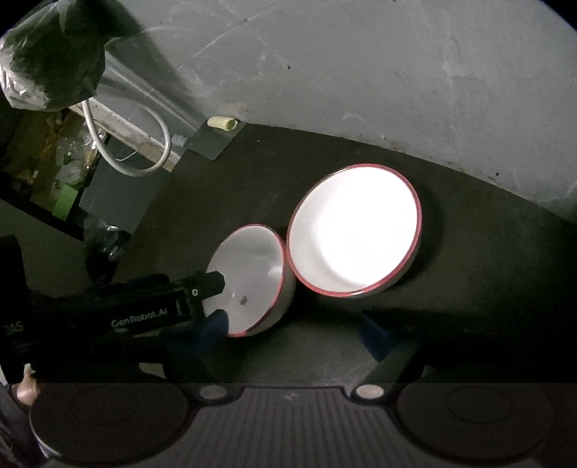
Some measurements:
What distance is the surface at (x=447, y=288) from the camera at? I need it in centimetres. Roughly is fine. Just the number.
13
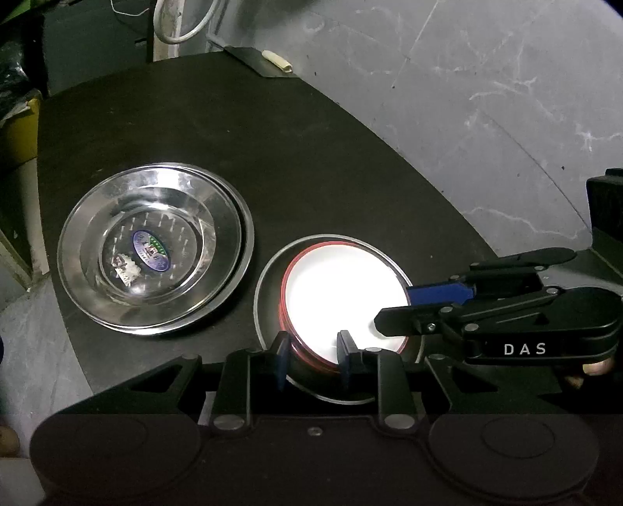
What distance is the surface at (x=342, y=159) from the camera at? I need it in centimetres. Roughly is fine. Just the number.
38
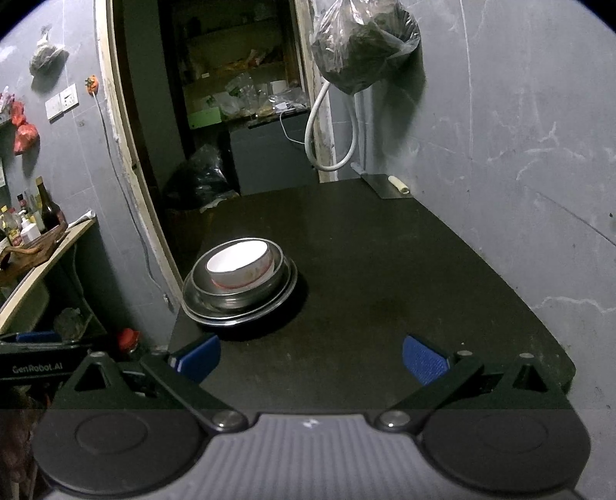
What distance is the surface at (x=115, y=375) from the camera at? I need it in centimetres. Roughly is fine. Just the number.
6
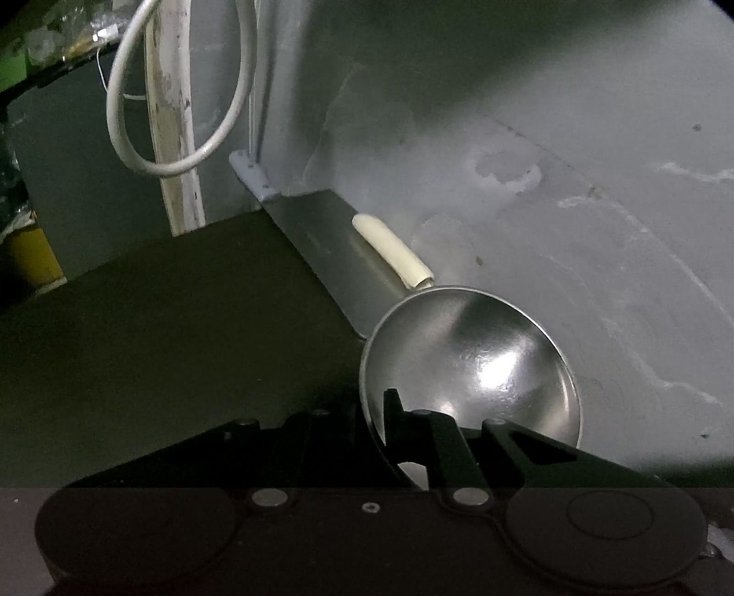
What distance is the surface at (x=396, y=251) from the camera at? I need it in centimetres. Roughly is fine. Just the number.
27
